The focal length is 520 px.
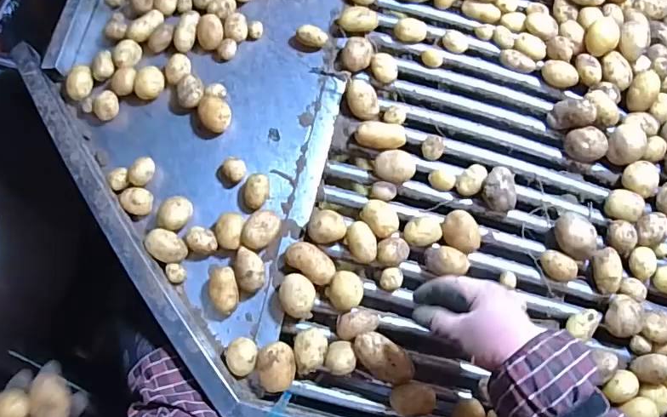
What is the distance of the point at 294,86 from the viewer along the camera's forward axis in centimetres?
63.4

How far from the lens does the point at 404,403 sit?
51.3 centimetres

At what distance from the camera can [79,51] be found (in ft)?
2.131

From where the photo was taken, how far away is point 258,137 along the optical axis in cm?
61.4

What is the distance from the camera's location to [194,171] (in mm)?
605

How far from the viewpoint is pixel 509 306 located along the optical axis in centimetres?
42.9

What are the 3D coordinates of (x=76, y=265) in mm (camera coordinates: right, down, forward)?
(-621, 126, 1155)

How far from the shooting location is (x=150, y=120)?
629mm

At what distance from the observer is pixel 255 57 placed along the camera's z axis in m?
0.649

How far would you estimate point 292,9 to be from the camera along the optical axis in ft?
2.184
